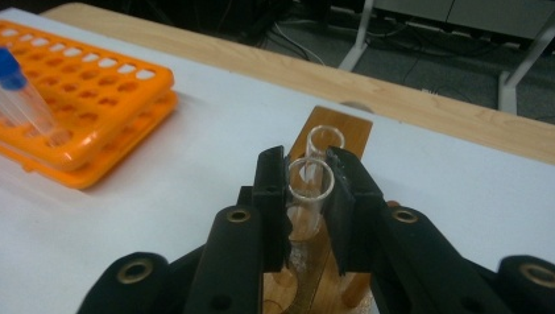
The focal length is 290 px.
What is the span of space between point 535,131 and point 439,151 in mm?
141

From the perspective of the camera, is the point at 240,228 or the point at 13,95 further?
the point at 13,95

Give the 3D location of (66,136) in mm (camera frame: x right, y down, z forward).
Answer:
(-147, -14, 197)

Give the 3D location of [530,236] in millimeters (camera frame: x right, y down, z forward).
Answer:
(187, 59, 212)

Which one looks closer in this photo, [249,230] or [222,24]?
[249,230]

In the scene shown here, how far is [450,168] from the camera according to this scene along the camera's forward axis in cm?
25.3

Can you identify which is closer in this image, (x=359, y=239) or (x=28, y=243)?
(x=359, y=239)

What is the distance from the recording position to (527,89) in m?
1.397

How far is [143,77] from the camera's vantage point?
0.269m

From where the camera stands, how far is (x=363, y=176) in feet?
0.266

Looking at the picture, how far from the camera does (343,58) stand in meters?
1.563

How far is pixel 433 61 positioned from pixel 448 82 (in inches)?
7.51

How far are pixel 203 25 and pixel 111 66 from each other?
134.6 centimetres

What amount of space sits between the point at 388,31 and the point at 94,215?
1878 millimetres

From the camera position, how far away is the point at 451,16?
1310 mm

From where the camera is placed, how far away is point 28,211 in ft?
0.701

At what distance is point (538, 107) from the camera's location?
1.309 m

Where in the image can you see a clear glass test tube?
(310,184)
